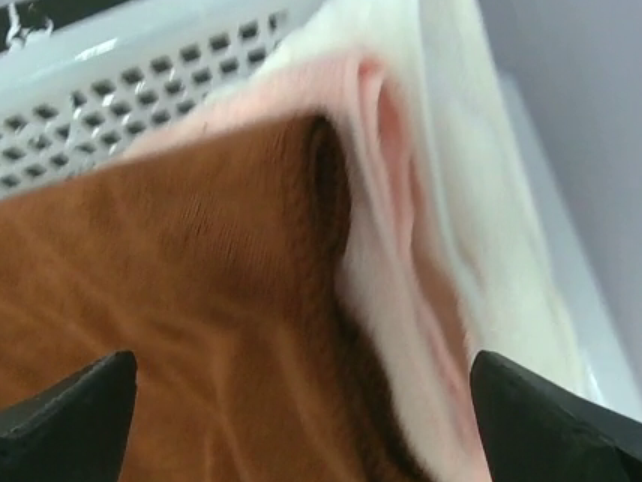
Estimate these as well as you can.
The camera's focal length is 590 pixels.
Let me know the depth of the surface at (620,430). Around 9.1 cm
Along the camera's viewing axis, how much farther is the surface at (3,332) than the surface at (191,204)? Around 4.6 cm
is the surface at (441,3) more distant from the lens than the surface at (200,92) Nope
Find the real distance, not the image one, between the surface at (350,186) and the surface at (191,204). Around 4.6 cm
How much distance separates the camera from the surface at (350,186)? Around 15.8 cm
I'd like the distance from the camera to the surface at (141,9). Around 18.5 cm
How far from the surface at (3,332) is the surface at (200,92)? Around 11.6 cm
